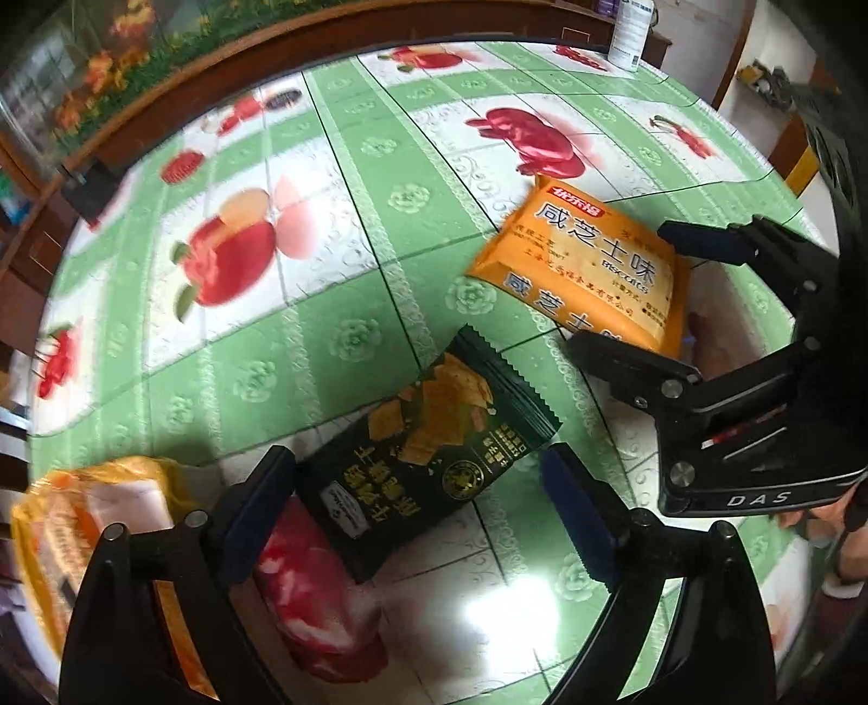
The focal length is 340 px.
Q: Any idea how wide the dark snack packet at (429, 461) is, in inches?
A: 1.7 in.
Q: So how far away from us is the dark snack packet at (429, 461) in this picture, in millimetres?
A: 106 mm.
